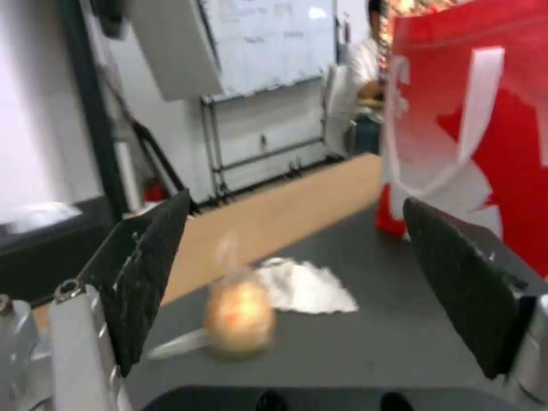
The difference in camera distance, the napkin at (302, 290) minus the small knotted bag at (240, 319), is 7.0 centimetres.
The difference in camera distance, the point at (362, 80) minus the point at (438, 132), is 160.3 centimetres.
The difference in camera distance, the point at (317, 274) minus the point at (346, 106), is -166.0 centimetres.
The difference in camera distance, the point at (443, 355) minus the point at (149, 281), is 21.3 centimetres.
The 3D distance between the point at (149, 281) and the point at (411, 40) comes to 34.5 centimetres.
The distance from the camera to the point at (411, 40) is 32.1 centimetres.
